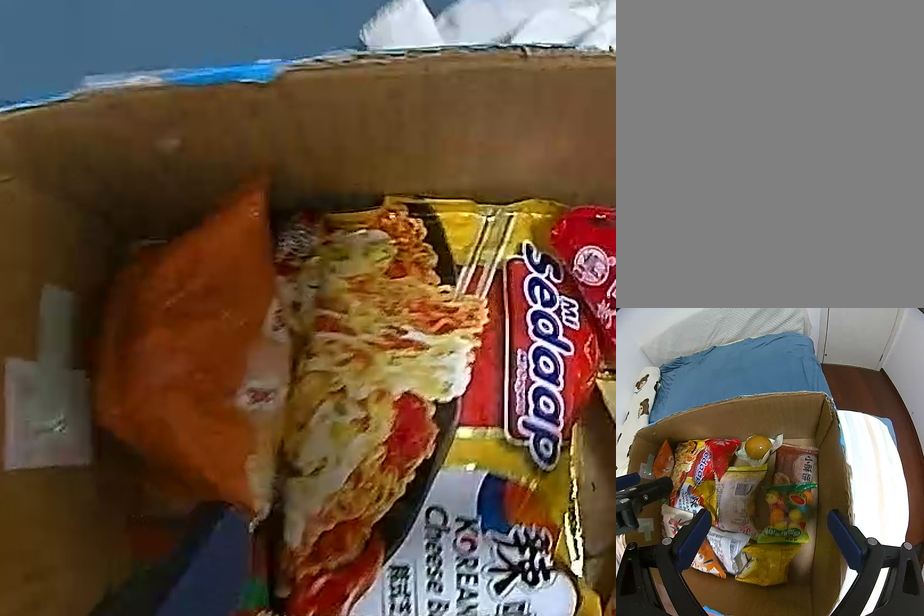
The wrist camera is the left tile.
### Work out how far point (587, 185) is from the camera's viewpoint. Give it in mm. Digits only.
190

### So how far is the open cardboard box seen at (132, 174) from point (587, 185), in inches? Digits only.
5.1

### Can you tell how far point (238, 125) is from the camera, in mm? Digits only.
156

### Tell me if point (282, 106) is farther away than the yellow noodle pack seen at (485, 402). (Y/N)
N

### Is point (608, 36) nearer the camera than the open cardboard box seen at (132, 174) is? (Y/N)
N

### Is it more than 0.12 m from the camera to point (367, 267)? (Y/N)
Y

